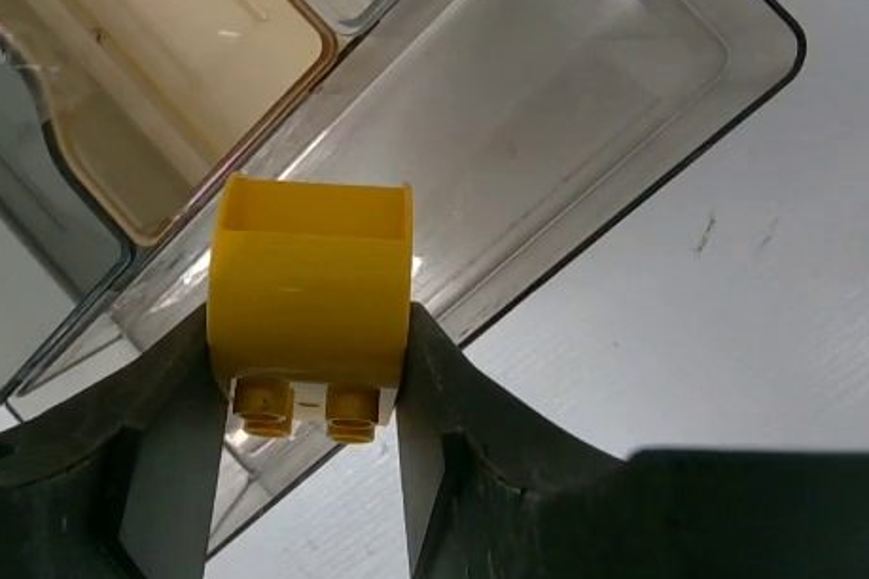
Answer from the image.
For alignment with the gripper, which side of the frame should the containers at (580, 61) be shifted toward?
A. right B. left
B. left
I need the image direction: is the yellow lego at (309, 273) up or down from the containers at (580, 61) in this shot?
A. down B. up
A. down
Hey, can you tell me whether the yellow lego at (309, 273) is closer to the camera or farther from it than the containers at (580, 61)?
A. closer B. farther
A. closer
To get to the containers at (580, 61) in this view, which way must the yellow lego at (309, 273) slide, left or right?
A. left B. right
B. right
